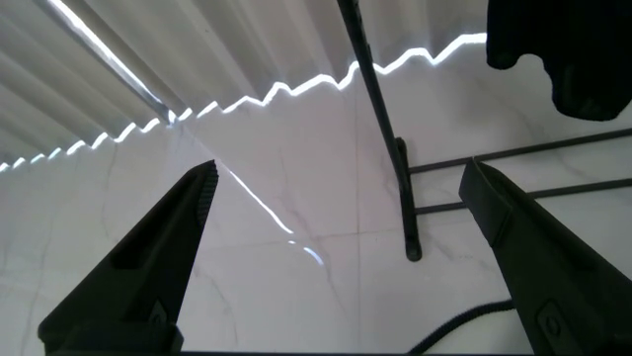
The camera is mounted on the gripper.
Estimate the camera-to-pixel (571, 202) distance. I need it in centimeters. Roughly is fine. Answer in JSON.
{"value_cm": 76}
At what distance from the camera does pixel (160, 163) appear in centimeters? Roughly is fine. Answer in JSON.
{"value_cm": 140}
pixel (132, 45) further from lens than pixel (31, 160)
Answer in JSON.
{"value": false}
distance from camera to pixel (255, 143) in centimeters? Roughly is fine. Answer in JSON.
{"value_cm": 125}
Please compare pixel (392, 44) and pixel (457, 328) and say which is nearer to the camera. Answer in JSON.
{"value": "pixel (457, 328)"}
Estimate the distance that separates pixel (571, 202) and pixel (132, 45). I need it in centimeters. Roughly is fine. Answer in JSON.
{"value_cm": 152}
